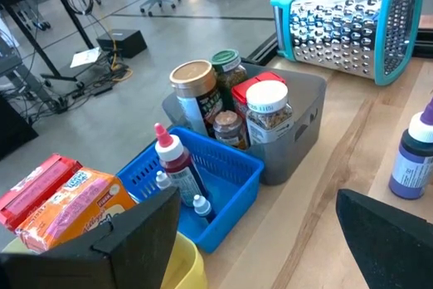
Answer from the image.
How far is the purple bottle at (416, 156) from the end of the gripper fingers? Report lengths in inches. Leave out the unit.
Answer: 7.9
